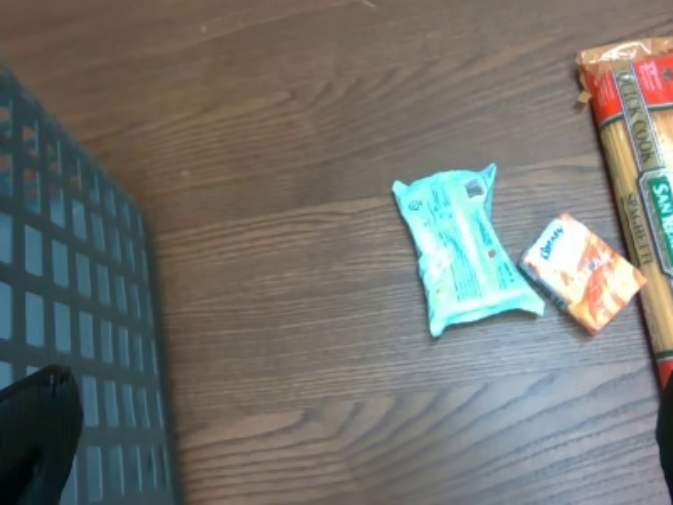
<question>Quick one: is the orange packet at (581, 271) under 7 inches wide? Reply YES or NO.</question>
<answer>YES</answer>
<question>Along the viewing direction, how far away is the teal packet at (463, 248)?</question>
<answer>16.0 inches</answer>
